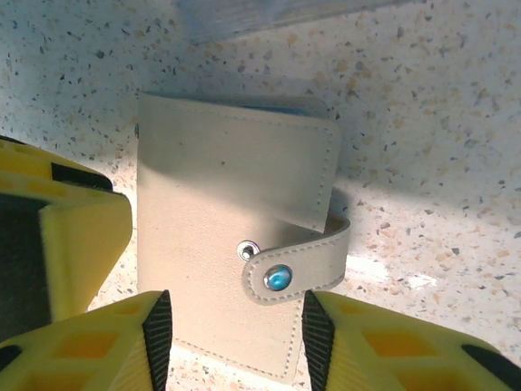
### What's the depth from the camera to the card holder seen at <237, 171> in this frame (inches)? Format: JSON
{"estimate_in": 5.0}

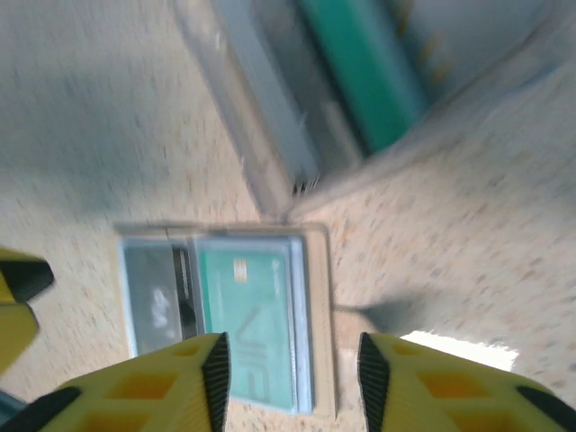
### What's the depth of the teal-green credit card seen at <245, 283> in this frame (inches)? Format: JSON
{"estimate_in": 7.5}

